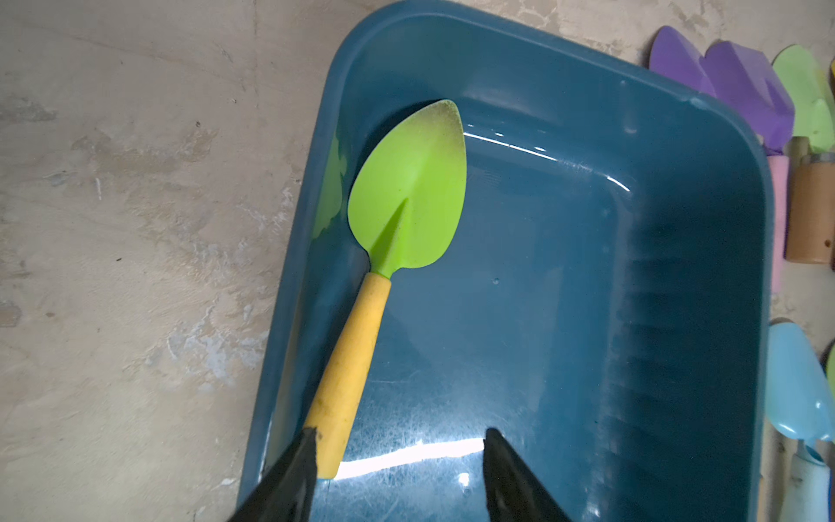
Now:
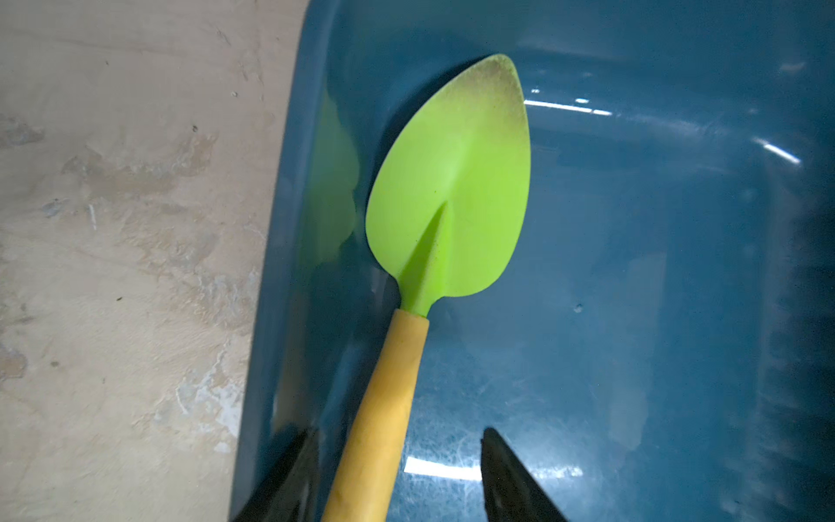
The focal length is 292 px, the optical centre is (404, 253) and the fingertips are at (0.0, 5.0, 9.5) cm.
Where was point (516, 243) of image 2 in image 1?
[455, 232]
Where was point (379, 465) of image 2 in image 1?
[351, 379]
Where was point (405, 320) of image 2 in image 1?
[374, 280]
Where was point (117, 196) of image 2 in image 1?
[123, 173]
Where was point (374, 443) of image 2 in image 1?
[348, 363]
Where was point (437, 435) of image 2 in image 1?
[392, 372]
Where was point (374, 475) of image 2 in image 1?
[347, 386]
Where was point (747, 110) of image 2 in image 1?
[601, 156]
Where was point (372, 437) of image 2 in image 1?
[347, 359]
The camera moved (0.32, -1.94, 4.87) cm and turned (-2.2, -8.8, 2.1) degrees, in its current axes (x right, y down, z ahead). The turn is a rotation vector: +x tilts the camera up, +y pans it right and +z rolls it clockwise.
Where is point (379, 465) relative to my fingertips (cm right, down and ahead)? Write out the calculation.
In image 1: (351, 379)
Lens distortion: small
Without the rotation = (351, 379) rotated by (2.2, 8.8, -2.1) degrees = (401, 365)
Parallax in y = 365 - 465 = -100 px
Pixels from centre = 365 - 253 = 112 px
Depth = (focal length × move down - pixels from centre × move ahead) / parallax = (292 × (-1.94) - 112 × 4.87) / (-100) = (-566.48 - 545.44) / (-100) = -1111.92 / (-100) = 11.1 cm
Right of the camera ≈ -0.9 cm
Down from the camera ≈ 7.6 cm
Offset = (right, down, depth) - fingertips = (-0.9, 7.6, 11.1) - (0.0, 5.0, 9.5) = (-0.9, 2.6, 1.6) cm
Would closing now pinch that exact spot? no
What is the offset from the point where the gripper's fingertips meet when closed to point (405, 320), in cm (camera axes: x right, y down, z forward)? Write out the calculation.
In image 1: (374, 280)
Lens distortion: small
Without the rotation = (374, 280) rotated by (2.2, 8.8, -2.1) degrees = (420, 269)
Parallax in y = 269 - 320 = -51 px
Pixels from centre = 269 - 253 = 16 px
Depth = (focal length × move down - pixels from centre × move ahead) / parallax = (292 × (-1.94) - 16 × 4.87) / (-51) = (-566.48 - 77.92) / (-51) = -644.4 / (-51) = 12.6 cm
Right of the camera ≈ 0.1 cm
Down from the camera ≈ 2.7 cm
Offset = (right, down, depth) - fingertips = (0.1, 2.7, 12.6) - (0.0, 5.0, 9.5) = (0.1, -2.3, 3.1) cm
Would closing now pinch that exact spot? no
